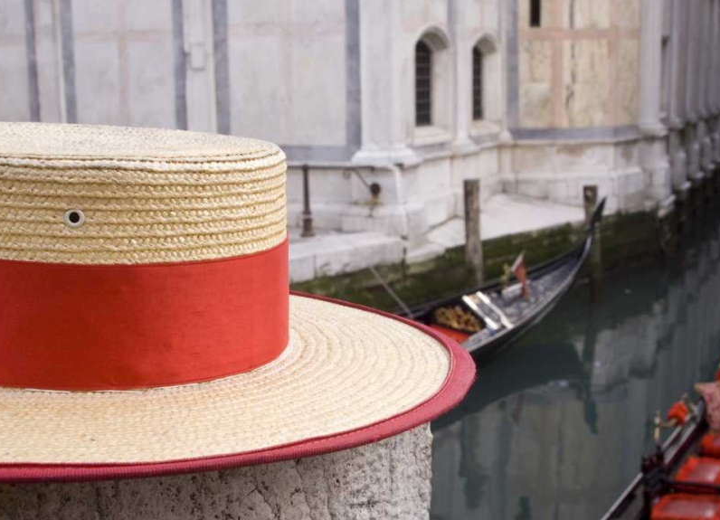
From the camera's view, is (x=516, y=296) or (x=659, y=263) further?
(x=659, y=263)

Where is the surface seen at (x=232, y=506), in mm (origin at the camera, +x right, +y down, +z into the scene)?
(-154, 297, 1495)

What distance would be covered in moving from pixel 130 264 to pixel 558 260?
28.1 feet

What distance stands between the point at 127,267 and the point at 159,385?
163 mm

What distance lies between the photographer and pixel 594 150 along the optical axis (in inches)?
507

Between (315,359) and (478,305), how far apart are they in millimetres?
7037

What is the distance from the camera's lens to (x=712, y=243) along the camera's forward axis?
1511 cm

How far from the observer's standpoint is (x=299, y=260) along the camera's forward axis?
8347 millimetres

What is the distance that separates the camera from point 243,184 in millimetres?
1627

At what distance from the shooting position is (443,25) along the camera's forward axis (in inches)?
427

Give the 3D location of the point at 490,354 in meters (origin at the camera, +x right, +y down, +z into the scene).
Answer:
(0.91, 0.66, 8.65)

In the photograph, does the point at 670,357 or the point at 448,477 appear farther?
the point at 670,357

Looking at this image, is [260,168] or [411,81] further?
[411,81]

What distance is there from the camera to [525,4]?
12.7 meters

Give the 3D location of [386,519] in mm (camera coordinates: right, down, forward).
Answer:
(36, 355, 1694)

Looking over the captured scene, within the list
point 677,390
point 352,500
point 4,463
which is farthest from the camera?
point 677,390

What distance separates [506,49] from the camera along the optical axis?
1277cm

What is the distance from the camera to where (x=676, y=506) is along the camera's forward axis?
177 inches

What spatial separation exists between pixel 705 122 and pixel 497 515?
13361mm

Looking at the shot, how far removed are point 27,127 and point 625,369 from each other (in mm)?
7924

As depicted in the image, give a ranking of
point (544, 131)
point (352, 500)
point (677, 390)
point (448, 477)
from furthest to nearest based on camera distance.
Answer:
1. point (544, 131)
2. point (677, 390)
3. point (448, 477)
4. point (352, 500)

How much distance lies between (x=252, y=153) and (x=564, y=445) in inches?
238

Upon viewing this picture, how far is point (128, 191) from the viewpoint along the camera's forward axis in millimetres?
1513
